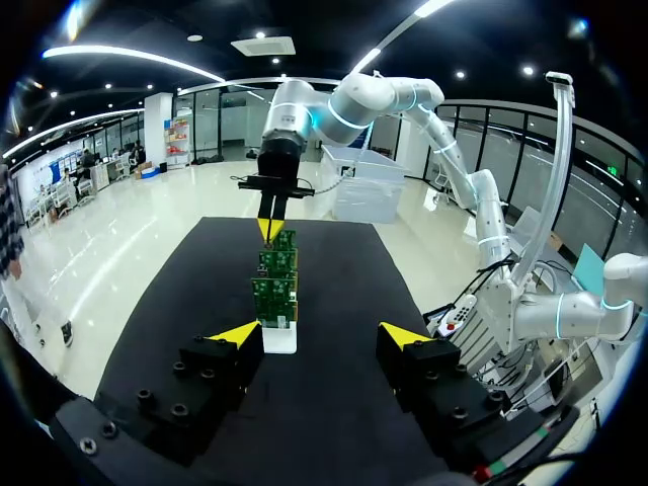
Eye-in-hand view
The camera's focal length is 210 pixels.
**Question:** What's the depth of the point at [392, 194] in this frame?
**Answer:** 2.54 m

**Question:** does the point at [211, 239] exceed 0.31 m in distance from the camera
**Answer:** Yes

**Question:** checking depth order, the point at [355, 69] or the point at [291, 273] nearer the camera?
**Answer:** The point at [291, 273]

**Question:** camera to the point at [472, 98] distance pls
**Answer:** 3.06 m

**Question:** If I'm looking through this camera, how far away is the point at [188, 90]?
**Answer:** 3.79 m

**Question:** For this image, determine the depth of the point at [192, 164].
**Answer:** 4.96 m

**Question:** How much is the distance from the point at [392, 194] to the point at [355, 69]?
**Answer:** 3.48 m

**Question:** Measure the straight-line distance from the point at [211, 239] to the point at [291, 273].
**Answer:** 0.41 m

